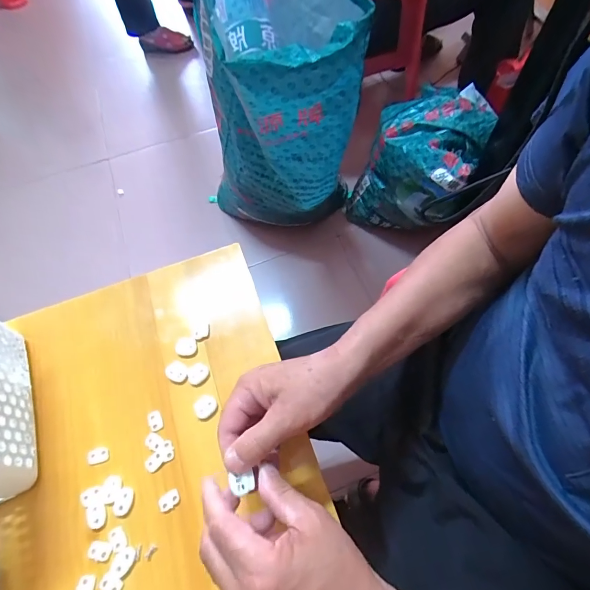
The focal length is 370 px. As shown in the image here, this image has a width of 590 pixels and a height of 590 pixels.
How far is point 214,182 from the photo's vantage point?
52.59 inches

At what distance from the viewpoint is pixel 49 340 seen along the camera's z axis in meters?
0.44

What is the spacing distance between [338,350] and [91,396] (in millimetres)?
280

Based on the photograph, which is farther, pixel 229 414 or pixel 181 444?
pixel 181 444

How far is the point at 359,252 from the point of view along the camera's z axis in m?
1.14

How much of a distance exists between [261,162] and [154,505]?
690mm

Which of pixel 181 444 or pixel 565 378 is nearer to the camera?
pixel 565 378

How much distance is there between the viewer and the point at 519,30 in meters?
0.96

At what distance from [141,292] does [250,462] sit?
0.26 meters

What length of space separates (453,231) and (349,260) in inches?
30.12

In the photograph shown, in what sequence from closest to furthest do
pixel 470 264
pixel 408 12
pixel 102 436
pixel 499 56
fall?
pixel 470 264 → pixel 102 436 → pixel 408 12 → pixel 499 56

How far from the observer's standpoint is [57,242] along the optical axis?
53.79 inches

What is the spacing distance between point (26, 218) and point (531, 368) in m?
1.53

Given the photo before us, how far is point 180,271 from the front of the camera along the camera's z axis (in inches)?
18.49

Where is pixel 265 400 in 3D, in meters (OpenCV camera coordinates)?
(-0.024, 0.086, 0.307)

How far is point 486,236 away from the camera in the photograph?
35.1 cm

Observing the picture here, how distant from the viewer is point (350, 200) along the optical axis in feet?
3.66

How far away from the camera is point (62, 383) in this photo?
421 millimetres

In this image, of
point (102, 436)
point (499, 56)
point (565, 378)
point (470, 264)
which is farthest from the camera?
point (499, 56)

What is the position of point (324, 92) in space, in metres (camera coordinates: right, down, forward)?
(0.050, -0.342, 0.605)

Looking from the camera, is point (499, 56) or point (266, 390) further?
point (499, 56)

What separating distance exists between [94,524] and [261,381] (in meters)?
0.21

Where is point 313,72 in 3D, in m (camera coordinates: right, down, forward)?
(0.030, -0.349, 0.564)
